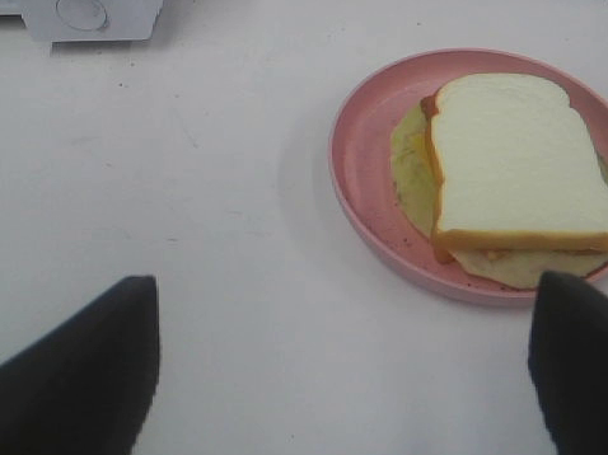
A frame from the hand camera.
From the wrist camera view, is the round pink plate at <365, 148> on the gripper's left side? Nope
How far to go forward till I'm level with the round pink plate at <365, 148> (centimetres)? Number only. 31.4
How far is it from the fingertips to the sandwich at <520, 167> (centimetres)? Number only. 28.2
